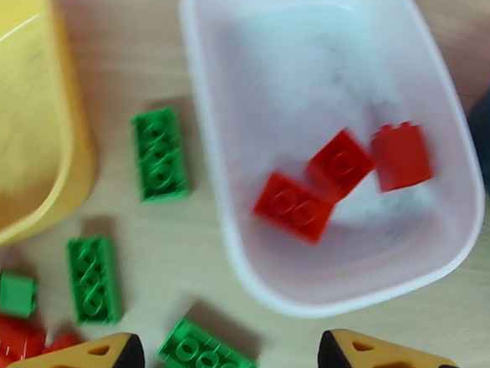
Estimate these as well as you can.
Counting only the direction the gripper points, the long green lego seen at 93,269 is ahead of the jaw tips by 0.12m.
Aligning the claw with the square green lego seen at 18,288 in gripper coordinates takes 0.17m to the left and 0.10m down.
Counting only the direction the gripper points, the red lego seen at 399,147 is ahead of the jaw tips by 0.14m.
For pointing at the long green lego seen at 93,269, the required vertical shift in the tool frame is down.
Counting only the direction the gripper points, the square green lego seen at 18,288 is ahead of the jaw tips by 0.11m.
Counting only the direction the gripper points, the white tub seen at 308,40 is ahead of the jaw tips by 0.23m.
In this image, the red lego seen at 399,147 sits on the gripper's right.
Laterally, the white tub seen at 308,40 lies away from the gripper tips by 0.07m to the right.
